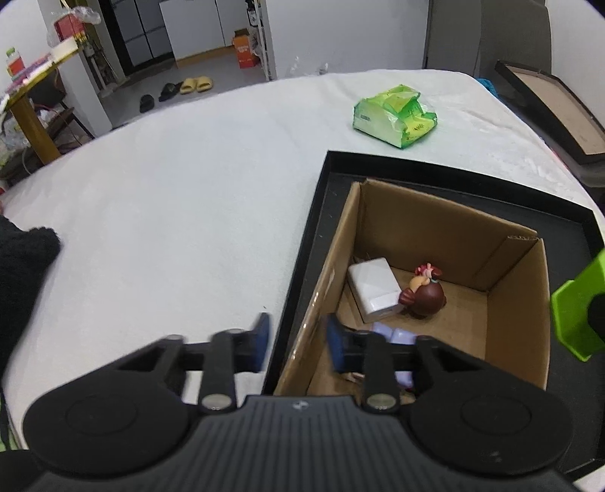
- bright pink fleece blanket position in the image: not in this picture
- can see the green packet: yes
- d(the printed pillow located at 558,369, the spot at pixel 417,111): printed pillow not found
